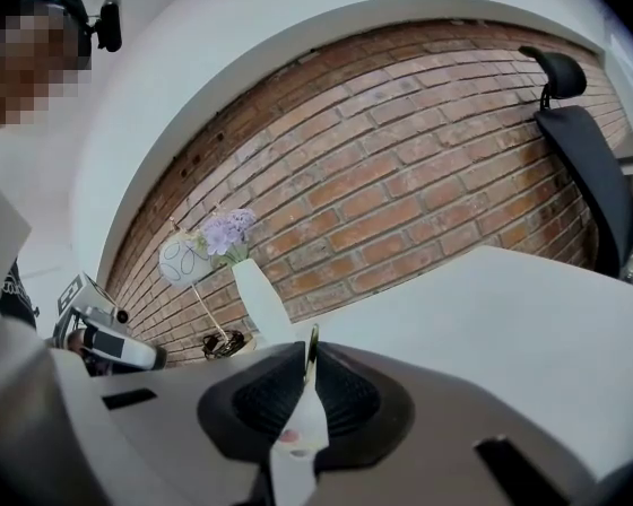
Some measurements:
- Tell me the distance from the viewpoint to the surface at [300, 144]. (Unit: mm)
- 408mm
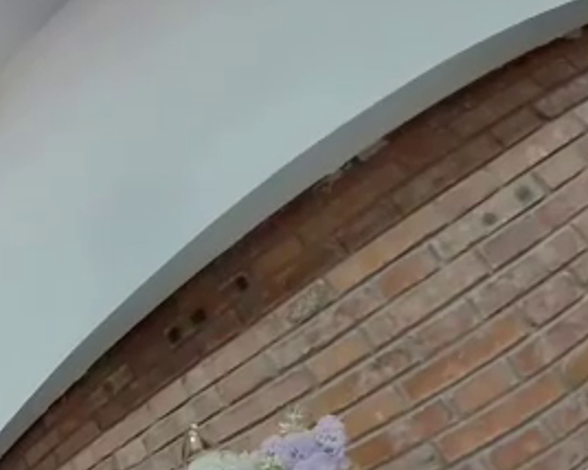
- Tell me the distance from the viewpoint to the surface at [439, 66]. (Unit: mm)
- 571mm
